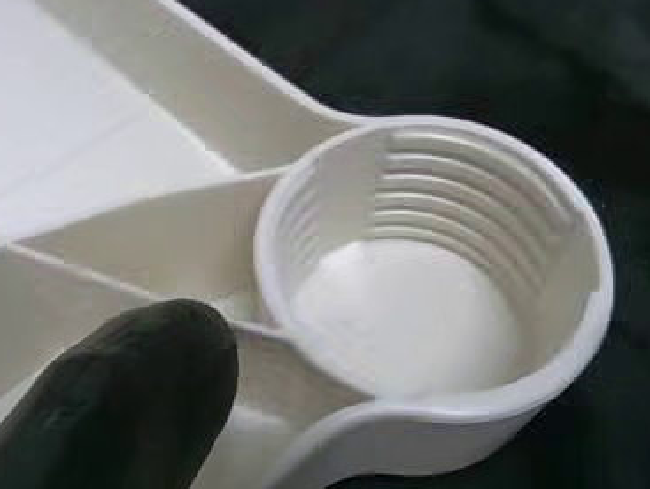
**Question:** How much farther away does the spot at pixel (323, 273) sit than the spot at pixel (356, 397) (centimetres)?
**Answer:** 4.4 centimeters.

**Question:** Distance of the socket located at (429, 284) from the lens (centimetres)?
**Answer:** 14.2 centimeters.

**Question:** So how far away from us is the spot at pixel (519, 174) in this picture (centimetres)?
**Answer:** 13.0 centimeters.

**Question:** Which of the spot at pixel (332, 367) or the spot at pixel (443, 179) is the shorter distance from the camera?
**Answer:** The spot at pixel (332, 367).

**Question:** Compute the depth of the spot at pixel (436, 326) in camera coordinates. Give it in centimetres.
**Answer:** 13.5 centimeters.

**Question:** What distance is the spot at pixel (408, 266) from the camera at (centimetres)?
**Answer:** 14.5 centimeters.

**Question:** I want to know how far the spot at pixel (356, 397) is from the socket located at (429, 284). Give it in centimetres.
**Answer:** 4.7 centimeters.

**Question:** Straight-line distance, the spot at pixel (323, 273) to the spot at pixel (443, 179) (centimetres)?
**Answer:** 3.1 centimeters.

